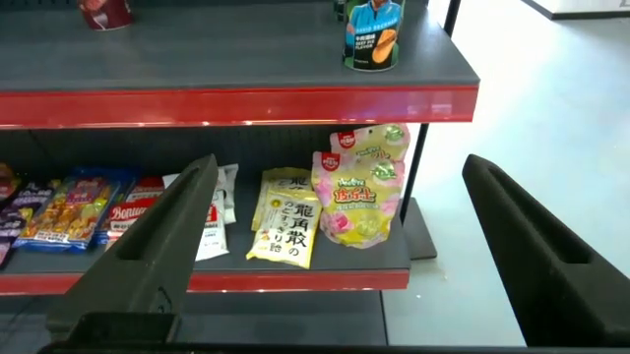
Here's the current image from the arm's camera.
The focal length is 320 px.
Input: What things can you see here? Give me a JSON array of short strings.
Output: ["dark shelves", "snack bags", "cans", "gripper jaws", "pale floor"]
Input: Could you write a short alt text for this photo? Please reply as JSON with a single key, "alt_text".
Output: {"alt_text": "A gripper's two dark jaws in front of store shelves holding packaged snacks and cans"}
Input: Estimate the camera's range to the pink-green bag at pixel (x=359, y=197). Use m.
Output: 0.626 metres.
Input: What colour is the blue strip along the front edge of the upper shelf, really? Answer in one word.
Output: Red
